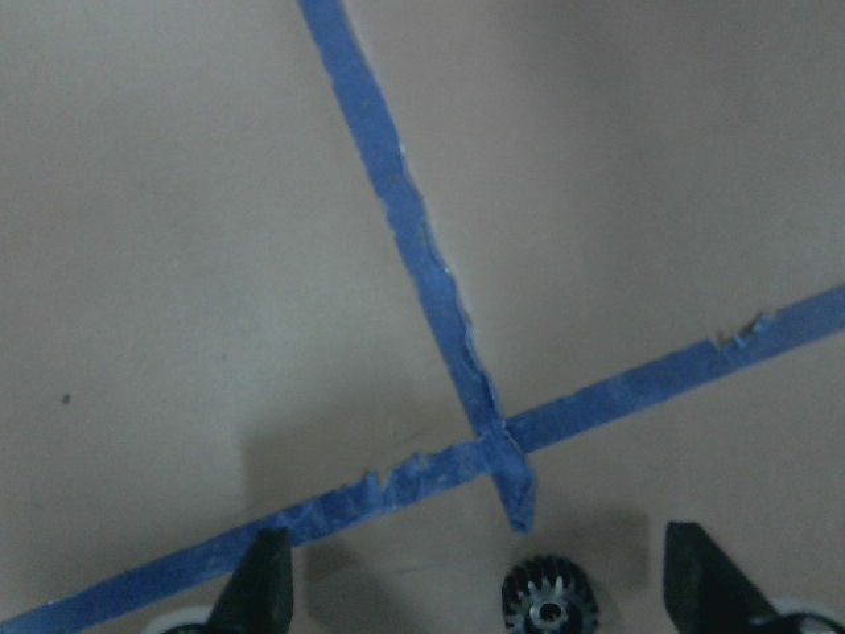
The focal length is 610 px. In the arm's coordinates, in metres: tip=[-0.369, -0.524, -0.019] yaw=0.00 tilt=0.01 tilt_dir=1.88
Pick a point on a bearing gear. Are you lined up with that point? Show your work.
Bearing gear: at (548, 601)
Where the gripper would land: (473, 539)
Gap right in the picture ≈ 0.016 m
Gap up in the picture ≈ -0.009 m
Picture right, in the arm's axes = (cos(yaw), sin(yaw)) = (cos(0.00), sin(0.00)) = (1.000, 0.000)
Picture up, in the arm's axes = (-sin(yaw), cos(yaw)) = (0.000, 1.000)
Move = gap right · picture right + gap up · picture up = 0.016 · (1.000, 0.000) + (-0.009) · (0.000, 1.000) = (0.016, -0.009) m
Goal = tip + move = (-0.369, -0.524) + (0.016, -0.009) = (-0.353, -0.533) m
Length of the move = √(0.016² + (-0.009)²) = 0.018 m
Lined up (within 0.02 m)? 0.018 < 0.02, so yes
